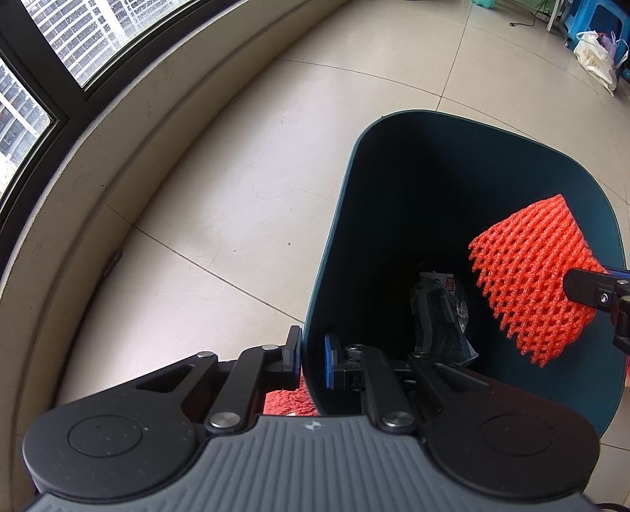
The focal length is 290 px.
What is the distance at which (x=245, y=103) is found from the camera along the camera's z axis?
578mm

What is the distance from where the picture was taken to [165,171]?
520 millimetres

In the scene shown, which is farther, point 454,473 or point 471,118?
point 471,118

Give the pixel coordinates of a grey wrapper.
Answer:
(439, 319)

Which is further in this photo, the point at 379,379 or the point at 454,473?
the point at 379,379

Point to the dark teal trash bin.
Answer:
(393, 166)

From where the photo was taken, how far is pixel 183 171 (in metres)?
0.524

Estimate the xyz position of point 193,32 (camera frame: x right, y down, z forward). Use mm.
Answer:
(-236, -450, 409)

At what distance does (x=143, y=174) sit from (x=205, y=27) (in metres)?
0.326

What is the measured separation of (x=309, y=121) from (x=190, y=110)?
247mm

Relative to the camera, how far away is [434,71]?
57.5cm

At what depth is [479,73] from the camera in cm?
57.0

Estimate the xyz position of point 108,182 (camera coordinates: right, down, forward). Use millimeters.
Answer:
(-358, -136, 406)

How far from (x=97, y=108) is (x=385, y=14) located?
94.9 centimetres

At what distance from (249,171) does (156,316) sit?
0.297 m

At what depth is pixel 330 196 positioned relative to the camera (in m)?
0.465

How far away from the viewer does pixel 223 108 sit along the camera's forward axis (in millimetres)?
582

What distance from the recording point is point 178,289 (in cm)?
43.6

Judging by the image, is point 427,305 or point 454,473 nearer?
point 454,473
